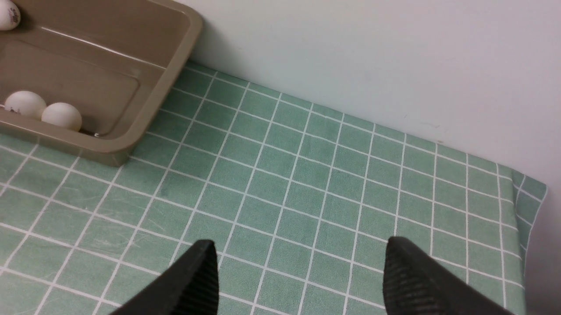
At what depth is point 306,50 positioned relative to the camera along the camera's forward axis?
517 millimetres

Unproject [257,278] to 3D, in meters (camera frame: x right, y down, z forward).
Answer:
(-0.035, 0.125, 0.436)

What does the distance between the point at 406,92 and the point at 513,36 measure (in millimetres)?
139

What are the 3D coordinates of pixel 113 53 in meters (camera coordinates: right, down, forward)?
(-0.242, -0.153, 0.548)

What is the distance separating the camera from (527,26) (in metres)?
0.427

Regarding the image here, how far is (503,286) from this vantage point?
1.650ft

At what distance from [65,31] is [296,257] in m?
0.433

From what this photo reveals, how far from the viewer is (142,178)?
0.466m

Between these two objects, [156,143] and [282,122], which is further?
[282,122]

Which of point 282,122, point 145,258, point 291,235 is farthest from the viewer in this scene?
point 282,122

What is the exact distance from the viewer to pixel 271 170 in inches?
20.19

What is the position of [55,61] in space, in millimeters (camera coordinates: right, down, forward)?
(-305, -134, 520)

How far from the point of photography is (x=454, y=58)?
479 millimetres

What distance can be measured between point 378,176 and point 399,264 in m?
0.452

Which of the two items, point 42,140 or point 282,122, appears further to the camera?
point 282,122

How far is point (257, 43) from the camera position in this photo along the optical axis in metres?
0.526

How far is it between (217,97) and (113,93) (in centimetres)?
13.3

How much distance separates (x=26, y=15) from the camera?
0.531m

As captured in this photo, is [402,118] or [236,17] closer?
[236,17]

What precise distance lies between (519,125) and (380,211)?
22.6cm

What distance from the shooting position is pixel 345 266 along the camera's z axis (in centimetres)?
46.7

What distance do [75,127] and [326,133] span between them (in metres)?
0.316

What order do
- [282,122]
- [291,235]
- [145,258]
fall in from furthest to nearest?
[282,122]
[291,235]
[145,258]
